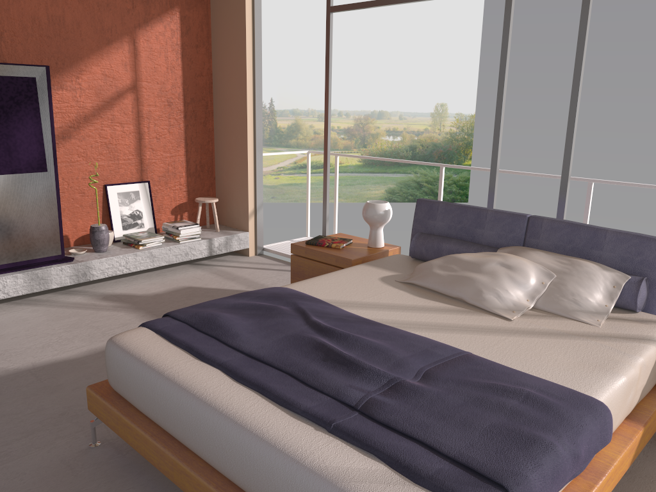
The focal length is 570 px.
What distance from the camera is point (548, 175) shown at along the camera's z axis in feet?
15.0

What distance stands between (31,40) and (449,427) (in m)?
4.66

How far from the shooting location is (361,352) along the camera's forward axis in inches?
92.9

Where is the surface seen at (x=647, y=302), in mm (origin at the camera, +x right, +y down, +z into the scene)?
(1726, 306, 3065)

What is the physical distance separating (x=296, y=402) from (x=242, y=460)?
26cm

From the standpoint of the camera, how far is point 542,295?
119 inches

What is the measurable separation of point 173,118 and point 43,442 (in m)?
3.80

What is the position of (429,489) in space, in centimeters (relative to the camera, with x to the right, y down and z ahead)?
(28, 68, 158)

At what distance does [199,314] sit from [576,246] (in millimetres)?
2169

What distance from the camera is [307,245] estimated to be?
4274mm

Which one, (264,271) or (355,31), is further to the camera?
(355,31)

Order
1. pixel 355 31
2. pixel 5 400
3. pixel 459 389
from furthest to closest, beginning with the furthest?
pixel 355 31 → pixel 5 400 → pixel 459 389

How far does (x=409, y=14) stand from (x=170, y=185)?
1859cm

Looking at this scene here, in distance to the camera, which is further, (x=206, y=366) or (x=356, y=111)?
(x=356, y=111)

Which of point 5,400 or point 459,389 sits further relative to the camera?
point 5,400

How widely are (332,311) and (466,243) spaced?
1.21 metres

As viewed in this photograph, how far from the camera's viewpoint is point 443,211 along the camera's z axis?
12.8ft

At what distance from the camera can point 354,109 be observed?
2250 centimetres

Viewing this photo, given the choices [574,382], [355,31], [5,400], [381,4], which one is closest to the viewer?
[574,382]

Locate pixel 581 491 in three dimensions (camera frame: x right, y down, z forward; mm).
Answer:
(886, 857, 1987)

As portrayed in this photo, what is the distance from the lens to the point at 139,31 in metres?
5.36

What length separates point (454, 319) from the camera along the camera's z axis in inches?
112

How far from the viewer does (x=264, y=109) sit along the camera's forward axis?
22.1m
